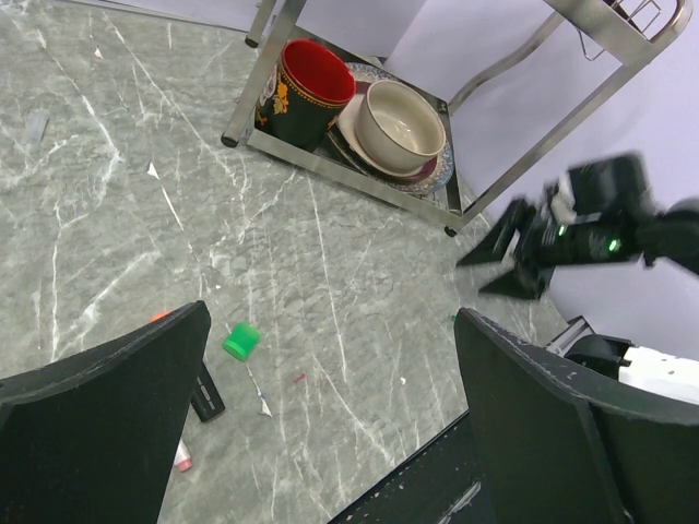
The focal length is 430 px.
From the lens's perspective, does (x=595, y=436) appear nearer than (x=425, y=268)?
Yes

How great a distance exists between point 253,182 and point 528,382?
0.518m

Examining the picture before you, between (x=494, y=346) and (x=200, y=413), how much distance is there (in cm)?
33.1

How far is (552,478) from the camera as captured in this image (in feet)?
0.259

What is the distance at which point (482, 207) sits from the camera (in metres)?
0.687

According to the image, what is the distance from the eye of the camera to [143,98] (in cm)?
54.3

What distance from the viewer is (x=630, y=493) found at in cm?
6.1

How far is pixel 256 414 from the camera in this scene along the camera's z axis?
1.337ft

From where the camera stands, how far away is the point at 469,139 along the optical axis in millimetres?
900

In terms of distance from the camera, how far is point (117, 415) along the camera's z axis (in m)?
0.092

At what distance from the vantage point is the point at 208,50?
0.662 metres

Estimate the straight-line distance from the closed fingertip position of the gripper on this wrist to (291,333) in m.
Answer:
0.334

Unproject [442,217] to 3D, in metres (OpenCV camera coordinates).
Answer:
(0.157, -0.078, 0.710)

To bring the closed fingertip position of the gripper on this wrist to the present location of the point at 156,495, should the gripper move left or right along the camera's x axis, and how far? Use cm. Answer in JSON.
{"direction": "left", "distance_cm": 4.5}

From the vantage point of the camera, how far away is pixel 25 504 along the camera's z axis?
70 mm

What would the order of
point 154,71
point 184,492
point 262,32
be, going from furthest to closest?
point 262,32 → point 154,71 → point 184,492

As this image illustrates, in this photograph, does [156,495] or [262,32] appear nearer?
[156,495]

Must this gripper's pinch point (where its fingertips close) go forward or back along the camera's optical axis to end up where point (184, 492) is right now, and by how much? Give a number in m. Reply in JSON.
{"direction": "forward", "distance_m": 0.195}

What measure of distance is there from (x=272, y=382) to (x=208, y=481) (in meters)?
0.107

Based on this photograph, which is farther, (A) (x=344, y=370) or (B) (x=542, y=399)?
(A) (x=344, y=370)

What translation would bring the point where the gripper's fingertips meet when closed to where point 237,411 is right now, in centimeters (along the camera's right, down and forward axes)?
(-9.8, 12.0, 25.1)

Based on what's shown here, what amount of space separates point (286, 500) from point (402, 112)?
1.897 ft

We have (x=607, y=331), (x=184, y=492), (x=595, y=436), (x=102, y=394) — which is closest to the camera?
(x=595, y=436)

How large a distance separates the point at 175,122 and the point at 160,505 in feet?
1.733

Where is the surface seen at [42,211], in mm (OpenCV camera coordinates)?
(-292, -51, 403)

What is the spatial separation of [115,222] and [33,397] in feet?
1.362

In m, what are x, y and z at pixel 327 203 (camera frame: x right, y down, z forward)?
(-0.030, -0.088, 0.616)
